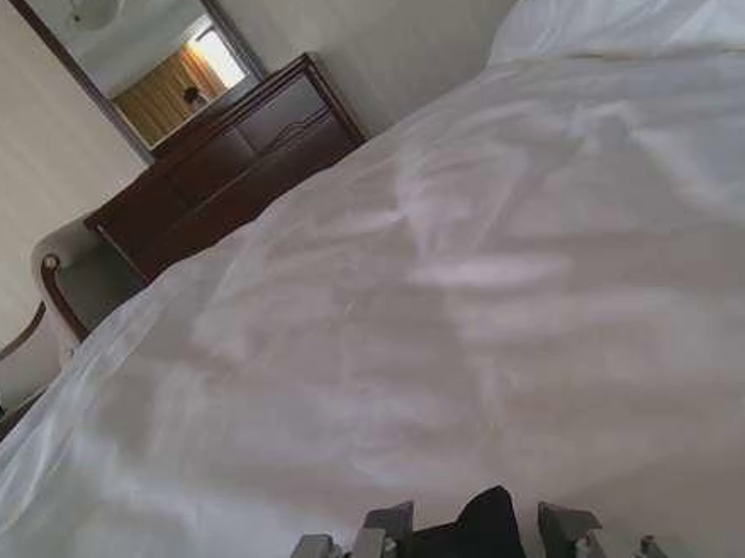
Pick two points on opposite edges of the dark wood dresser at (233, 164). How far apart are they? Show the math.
True span ≈ 114.1 cm
Edge pixels: (112, 245), (335, 97)
Apparent span = √((335 - 112)² + (245 - 97)²) = 268 px
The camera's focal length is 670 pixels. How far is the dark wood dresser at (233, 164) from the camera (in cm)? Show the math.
Distance from the camera = focal length · true span / apparent span = 670 · 114.1 / 268 = 285.2 cm
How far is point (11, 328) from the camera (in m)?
3.37
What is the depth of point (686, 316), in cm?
24.9
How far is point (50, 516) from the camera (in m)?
0.48
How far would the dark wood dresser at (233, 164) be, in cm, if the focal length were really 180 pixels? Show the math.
Distance from the camera = focal length · true span / apparent span = 180 · 114.1 / 268 = 76.6 cm
